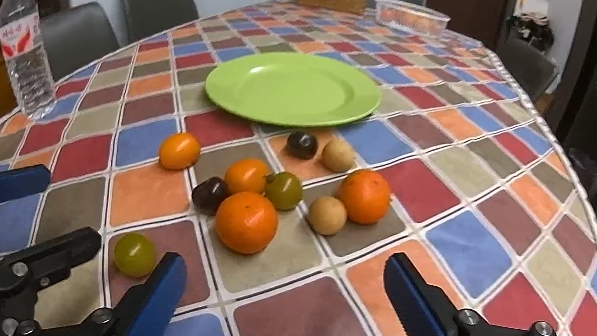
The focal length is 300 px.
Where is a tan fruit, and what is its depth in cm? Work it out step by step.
Pixel: (327, 215)
Opposite edges: (309, 207), (344, 224)
Span in the image = √((344 − 309)² + (224 − 207)²) = 39 px
Actual span ≈ 2.7 cm
Distance from the camera = focal length × actual span ÷ span in the image = 300 × 2.7 ÷ 39 = 20.8 cm
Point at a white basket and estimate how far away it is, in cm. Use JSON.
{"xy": [402, 16], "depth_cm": 80.3}
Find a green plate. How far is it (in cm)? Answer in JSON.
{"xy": [293, 89], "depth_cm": 37.5}
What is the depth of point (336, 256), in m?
0.193
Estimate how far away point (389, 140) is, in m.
0.306
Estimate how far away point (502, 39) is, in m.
1.671
